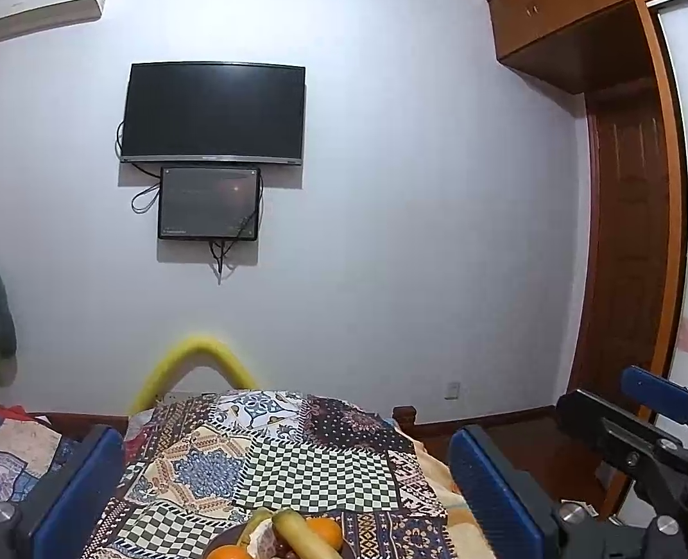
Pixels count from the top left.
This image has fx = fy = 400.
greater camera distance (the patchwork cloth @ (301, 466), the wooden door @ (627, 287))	The wooden door.
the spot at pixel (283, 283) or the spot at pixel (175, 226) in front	The spot at pixel (175, 226).
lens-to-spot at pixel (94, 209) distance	135 cm.
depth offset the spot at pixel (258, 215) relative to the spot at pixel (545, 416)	-73 cm.
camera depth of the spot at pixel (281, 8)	148 cm.
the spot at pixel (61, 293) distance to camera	133 cm.
